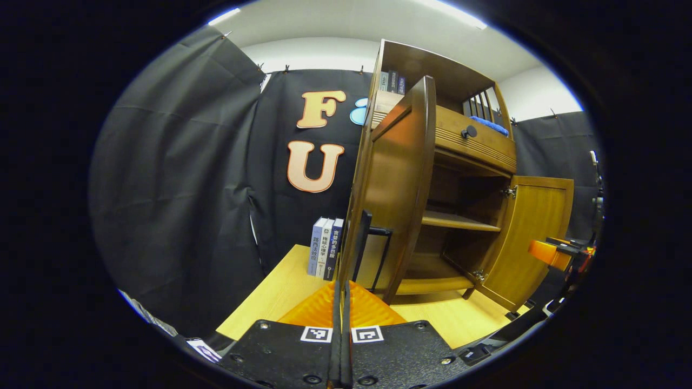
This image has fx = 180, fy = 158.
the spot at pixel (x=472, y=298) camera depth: 45.6 cm
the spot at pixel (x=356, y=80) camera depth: 86.7 cm
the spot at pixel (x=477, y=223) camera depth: 44.7 cm
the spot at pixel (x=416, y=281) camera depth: 53.6 cm
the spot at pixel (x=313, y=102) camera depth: 88.9 cm
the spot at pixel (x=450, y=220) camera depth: 43.1 cm
